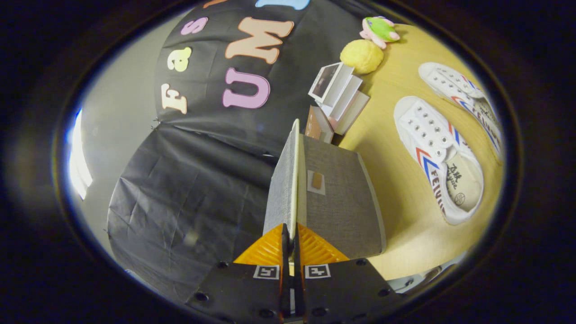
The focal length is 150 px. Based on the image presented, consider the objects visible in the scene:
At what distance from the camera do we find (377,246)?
0.592 feet

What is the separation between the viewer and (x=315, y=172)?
23.6 centimetres

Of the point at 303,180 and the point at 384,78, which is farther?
the point at 384,78

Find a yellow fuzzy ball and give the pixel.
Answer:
[361, 56]

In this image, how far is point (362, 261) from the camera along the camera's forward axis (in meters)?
0.064

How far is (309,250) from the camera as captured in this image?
0.309ft

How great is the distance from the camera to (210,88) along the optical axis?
75.3 cm

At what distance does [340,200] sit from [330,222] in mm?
50

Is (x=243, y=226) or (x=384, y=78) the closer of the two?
(x=384, y=78)

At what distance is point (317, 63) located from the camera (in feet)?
1.972

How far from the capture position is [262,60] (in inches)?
23.94

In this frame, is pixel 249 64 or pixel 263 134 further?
pixel 263 134

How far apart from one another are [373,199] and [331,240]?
14.3cm

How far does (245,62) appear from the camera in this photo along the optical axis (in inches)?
24.02

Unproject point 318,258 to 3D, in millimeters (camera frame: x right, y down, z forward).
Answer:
(19, 72, 82)

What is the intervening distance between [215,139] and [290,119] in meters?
0.633

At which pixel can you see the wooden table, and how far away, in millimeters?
(396,184), 229 millimeters

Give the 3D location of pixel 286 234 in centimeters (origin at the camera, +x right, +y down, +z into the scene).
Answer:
(-0.4, 7.0, 12.2)

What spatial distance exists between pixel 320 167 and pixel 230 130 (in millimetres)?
1024

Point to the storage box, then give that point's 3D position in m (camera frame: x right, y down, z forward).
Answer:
(338,205), at (0.071, 0.065, 0.208)
